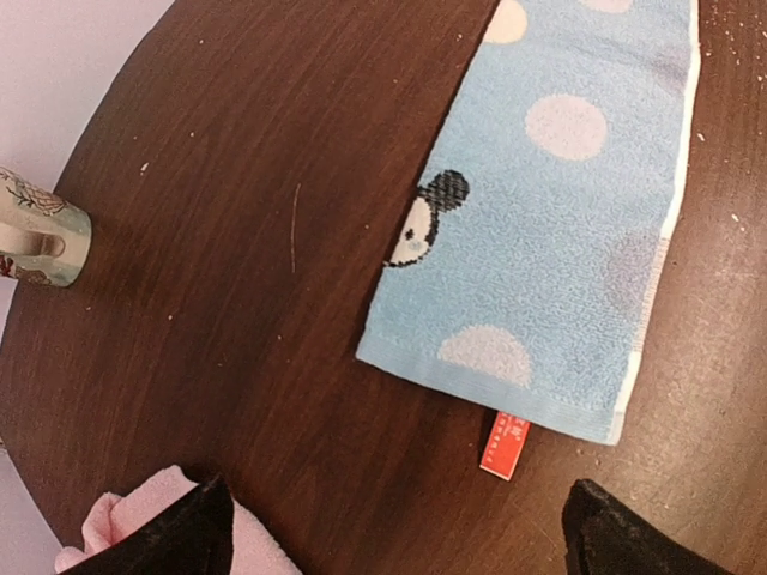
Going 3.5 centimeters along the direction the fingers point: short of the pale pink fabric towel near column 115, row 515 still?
Yes.

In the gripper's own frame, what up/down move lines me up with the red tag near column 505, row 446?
Down 4.0 centimeters.

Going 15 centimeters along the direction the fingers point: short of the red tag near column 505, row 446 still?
No.

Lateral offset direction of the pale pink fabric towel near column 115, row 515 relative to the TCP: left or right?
Left.

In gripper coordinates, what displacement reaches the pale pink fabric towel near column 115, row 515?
Left 19.3 centimeters; down 13.2 centimeters; forward 6.0 centimeters.

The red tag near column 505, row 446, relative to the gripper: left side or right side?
Right.

